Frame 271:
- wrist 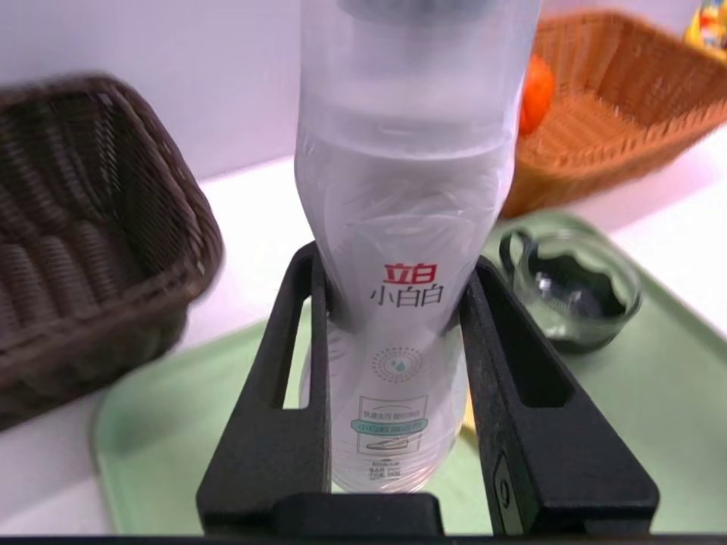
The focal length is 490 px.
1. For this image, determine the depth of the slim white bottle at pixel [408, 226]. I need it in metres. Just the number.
0.124
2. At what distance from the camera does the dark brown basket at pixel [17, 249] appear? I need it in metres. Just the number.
0.331
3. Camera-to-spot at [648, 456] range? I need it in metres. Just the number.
0.291
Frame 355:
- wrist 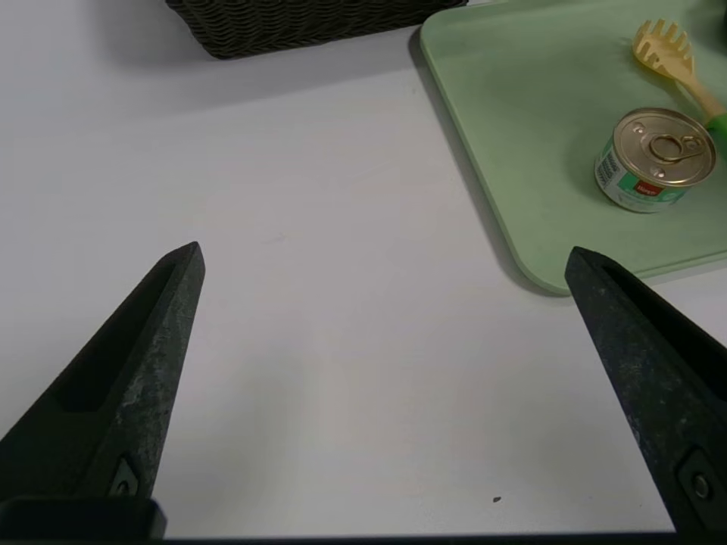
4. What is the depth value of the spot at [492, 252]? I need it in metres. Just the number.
0.330
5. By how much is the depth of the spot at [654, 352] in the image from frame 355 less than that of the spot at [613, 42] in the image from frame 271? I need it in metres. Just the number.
0.439
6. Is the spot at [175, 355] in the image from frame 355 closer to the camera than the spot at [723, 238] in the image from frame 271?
yes
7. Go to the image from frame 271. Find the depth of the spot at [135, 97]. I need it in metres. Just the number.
0.308
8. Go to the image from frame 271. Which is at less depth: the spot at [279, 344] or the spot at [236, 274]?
spot at [279, 344]
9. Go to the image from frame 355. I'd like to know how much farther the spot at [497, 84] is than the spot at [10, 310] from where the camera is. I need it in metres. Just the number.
0.090
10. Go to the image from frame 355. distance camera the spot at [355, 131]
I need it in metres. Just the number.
0.374
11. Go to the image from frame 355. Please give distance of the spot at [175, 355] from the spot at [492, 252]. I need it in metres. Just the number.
0.264
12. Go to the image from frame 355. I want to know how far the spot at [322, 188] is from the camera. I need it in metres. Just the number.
0.350
